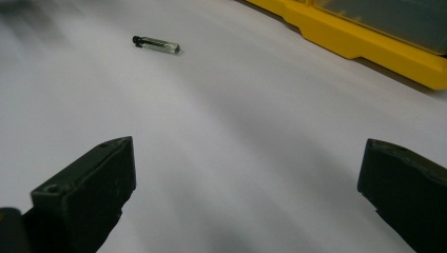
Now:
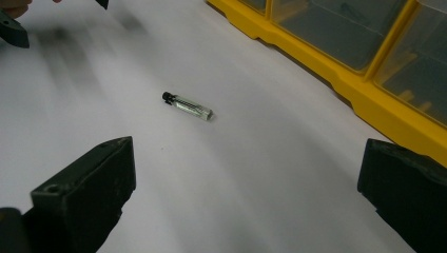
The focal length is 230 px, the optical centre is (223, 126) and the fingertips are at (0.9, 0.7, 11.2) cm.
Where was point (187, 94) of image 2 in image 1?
[153, 35]
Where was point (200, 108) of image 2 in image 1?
[168, 44]
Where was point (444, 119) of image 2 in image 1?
[373, 25]
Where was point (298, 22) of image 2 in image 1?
out of view
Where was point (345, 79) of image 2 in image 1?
[291, 6]
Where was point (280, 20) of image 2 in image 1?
out of view
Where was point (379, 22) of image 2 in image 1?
out of view
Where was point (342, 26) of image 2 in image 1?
out of view
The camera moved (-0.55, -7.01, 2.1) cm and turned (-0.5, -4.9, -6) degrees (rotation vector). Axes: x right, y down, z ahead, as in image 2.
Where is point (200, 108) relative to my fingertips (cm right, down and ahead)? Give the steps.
Match in image 1: (168, 44)
Lens distortion: small
Without the rotation = (168, 44) rotated by (0.5, 4.9, 6) degrees = (197, 39)
Parallax in y = 39 − 108 = -69 px
Pixels from centre = 39 − 126 = -87 px
Depth = (focal length × move down − pixels from centre × move ahead) / parallax = (230 × (-7.01) − (-87) × 2.1) / (-69) = (-1612.3 − (-182.7)) / (-69) = -1429.6 / (-69) = 20.7 cm
Right of the camera = (x − centre x) × depth / focal length = (200 − 223) × 20.7 / 230 = -2.1 cm
Down from the camera = (y − centre y) × depth / focal length = (108 − 126) × 20.7 / 230 = -1.6 cm
Offset = (right, down, depth) − fingertips = (-2.1, -1.6, 20.7) − (0.9, 0.7, 11.2) = (-3.0, -2.3, 9.5) cm
Between the fingers? no
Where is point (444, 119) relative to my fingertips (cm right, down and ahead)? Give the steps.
Match in image 1: (373, 25)
Lens distortion: small
Without the rotation = (373, 25) rotated by (0.5, 4.9, 6) degrees = (414, 34)
Parallax in y = 34 − 119 = -85 px
Pixels from centre = 34 − 126 = -92 px
Depth = (focal length × move down − pixels from centre × move ahead) / parallax = (230 × (-7.01) − (-92) × 2.1) / (-85) = (-1612.3 − (-193.2)) / (-85) = -1419.1 / (-85) = 16.7 cm
Right of the camera ≈ 16.2 cm
Down from the camera ≈ -0.5 cm
Offset = (right, down, depth) − fingertips = (16.2, -0.5, 16.7) − (0.9, 0.7, 11.2) = (15.3, -1.2, 5.5) cm
Between the fingers? no
